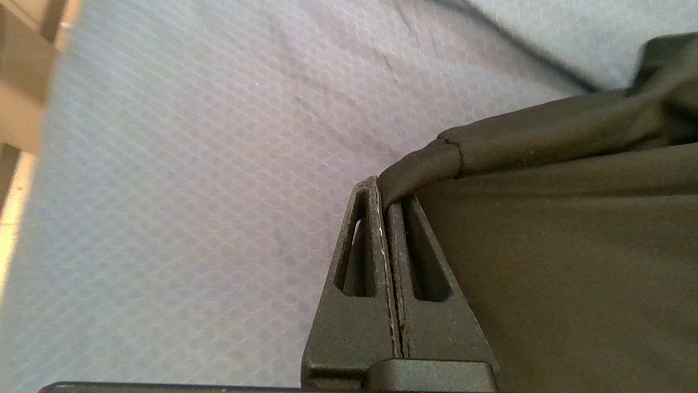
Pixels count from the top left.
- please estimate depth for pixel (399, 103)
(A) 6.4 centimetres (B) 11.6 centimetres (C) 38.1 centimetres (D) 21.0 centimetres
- (D)
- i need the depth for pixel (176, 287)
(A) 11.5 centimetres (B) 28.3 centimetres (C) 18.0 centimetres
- (C)
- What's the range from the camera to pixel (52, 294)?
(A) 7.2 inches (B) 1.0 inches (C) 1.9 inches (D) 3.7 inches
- (A)
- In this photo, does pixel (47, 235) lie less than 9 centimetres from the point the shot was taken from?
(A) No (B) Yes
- (A)
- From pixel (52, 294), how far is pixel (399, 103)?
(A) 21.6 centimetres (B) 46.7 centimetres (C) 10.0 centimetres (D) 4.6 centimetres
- (A)
